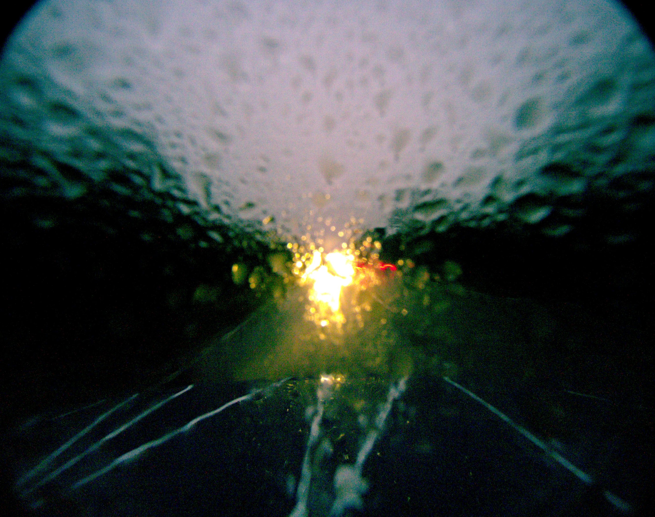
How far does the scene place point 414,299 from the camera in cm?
892

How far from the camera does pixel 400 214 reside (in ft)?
115

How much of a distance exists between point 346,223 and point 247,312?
487 inches

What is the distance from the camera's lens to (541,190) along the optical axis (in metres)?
11.1

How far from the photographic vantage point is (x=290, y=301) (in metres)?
9.20

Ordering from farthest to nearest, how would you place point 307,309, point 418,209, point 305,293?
1. point 418,209
2. point 305,293
3. point 307,309

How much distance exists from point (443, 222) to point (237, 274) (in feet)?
62.6

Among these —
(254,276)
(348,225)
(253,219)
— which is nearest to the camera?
(348,225)

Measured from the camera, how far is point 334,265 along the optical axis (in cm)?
2796

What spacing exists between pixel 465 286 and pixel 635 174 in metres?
7.40

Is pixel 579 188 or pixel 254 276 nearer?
pixel 579 188

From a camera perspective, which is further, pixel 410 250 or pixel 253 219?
pixel 253 219

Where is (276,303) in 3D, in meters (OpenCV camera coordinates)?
(-2.01, 1.64, 8.84)

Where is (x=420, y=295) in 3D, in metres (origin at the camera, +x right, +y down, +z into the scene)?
(3.76, 1.44, 9.46)

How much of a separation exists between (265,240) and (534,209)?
76.2ft

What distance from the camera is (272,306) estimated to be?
851 cm

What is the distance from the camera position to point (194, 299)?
1543 cm

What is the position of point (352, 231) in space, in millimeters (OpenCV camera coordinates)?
(1878, -2307, 18025)

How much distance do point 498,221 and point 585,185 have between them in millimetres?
3749

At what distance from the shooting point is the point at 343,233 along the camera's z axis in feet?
59.3

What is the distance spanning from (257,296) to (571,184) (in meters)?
14.6

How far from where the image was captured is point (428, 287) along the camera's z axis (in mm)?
11568

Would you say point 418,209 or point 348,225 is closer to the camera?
point 348,225
